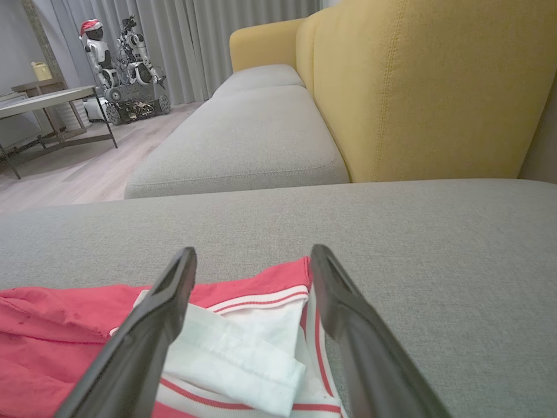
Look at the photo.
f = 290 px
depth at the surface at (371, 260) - 0.30m
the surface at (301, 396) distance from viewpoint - 0.18m
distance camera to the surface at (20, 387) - 0.18m
